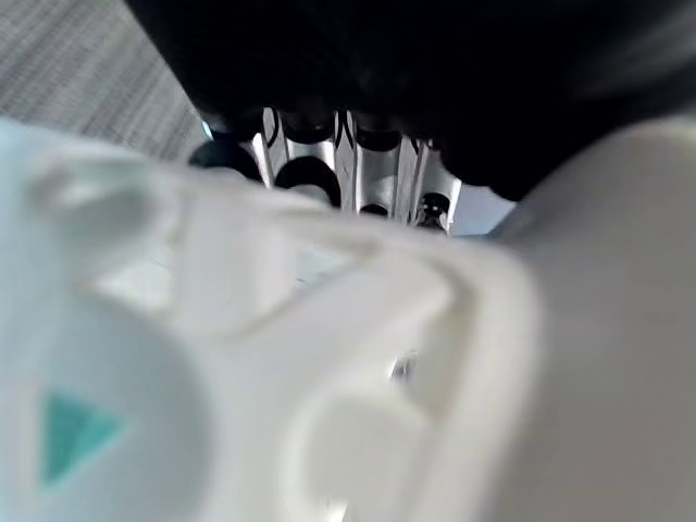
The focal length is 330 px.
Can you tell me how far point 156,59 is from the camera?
2.472 feet

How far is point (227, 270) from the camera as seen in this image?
0.206 feet

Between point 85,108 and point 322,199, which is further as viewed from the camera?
point 85,108

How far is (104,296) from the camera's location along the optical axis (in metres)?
0.068

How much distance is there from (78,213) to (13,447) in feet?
0.163

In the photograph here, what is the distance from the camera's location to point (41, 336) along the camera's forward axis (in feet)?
0.228

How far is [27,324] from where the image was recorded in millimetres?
70

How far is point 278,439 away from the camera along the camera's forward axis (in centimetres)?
5.3

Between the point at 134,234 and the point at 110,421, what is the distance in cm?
3.6

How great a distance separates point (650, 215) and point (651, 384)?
0.023 meters

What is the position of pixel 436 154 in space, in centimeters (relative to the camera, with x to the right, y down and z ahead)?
(1.8, -2.6, 7.2)

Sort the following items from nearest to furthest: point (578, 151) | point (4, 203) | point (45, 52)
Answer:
point (578, 151) → point (4, 203) → point (45, 52)

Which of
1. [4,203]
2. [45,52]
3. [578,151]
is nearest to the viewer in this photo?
[578,151]

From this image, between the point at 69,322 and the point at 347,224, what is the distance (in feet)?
0.203

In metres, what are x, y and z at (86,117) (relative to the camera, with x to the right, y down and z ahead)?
(-0.527, -0.304, 0.641)

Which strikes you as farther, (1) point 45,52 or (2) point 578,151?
(1) point 45,52

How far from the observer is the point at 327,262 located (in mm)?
60

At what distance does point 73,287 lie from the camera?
2.75 inches

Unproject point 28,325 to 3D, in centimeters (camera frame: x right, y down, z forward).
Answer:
(-7.0, 1.1, 7.0)

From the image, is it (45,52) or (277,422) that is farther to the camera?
(45,52)

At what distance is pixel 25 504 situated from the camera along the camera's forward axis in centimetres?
6.3

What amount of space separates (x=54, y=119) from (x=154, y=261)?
2.578ft

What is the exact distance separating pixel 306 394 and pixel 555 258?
4.4 centimetres
